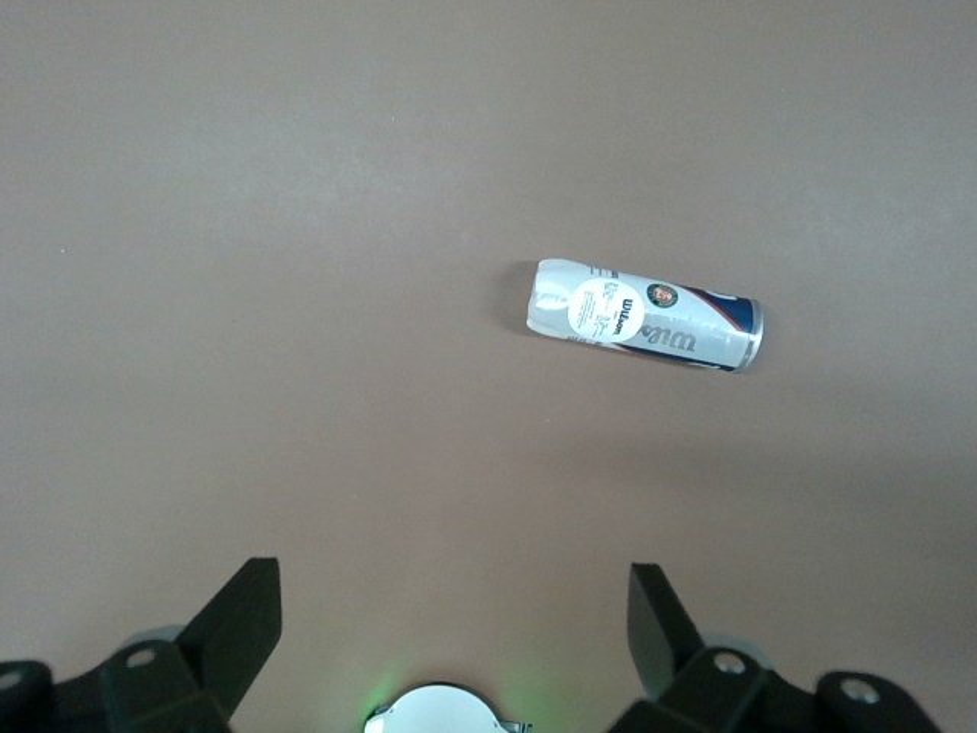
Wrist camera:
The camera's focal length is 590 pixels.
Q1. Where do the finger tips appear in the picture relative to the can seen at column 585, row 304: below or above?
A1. below

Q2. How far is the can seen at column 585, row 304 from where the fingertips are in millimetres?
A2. 413

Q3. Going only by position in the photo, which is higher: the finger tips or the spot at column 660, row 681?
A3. the finger tips

